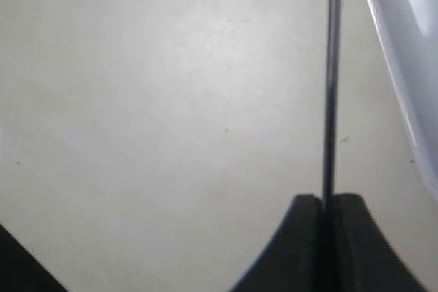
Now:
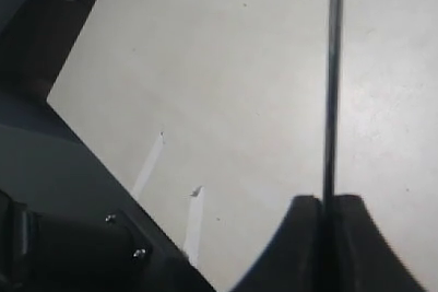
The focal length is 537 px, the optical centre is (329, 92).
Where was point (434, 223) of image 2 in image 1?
[251, 164]
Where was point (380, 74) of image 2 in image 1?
[203, 7]
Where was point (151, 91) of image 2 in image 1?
out of view
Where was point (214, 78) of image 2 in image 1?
[14, 1]
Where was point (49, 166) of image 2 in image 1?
out of view
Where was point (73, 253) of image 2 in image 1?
out of view
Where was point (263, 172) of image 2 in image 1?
[72, 111]
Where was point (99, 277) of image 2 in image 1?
out of view
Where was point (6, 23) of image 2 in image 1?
out of view
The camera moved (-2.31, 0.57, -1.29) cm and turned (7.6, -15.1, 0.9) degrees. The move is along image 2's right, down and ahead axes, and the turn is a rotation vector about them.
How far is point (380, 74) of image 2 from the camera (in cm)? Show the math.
Same point in image 1: (203, 7)
Lens distortion: small
Corrected for the turn = (203, 7) rotated by (-7.6, 15.1, -0.9) degrees = (347, 81)
Parallax in x = 347 - 380 = -33 px
Pixels from centre = 347 - 329 = 18 px
Depth = (focal length * move right - pixels from centre * move ahead) / parallax = (537 * (-2.31) - 18 * (-1.29)) / (-33) = (-1240.47 - (-23.22)) / (-33) = -1217.25 / (-33) = 36.9 cm
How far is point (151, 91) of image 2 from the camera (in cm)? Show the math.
Same point in image 1: out of view, so can't triangulate
Estimated depth: about 60.2 cm
